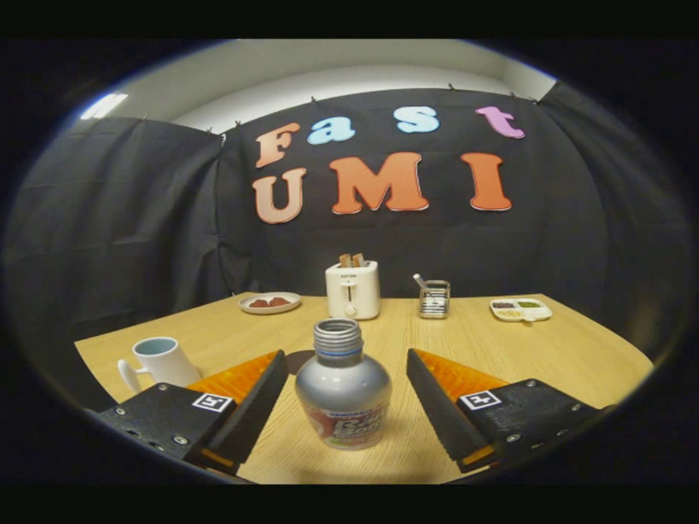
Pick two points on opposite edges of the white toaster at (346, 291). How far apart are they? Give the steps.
Physical span ≈ 13.4 cm
Opposite edges: (327, 293), (379, 289)
Span in the image = √((379 − 327)² + (293 − 289)²) = 52 px
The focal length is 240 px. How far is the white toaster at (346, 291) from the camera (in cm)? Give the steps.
Distance = focal length × physical span / span in the image = 240 × 13.4 / 52 = 61.8 cm
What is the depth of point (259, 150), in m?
0.998
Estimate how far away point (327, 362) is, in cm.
15.3
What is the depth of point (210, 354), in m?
0.406
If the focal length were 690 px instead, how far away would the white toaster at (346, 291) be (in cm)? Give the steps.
Distance = focal length × physical span / span in the image = 690 × 13.4 / 52 = 177.8 cm
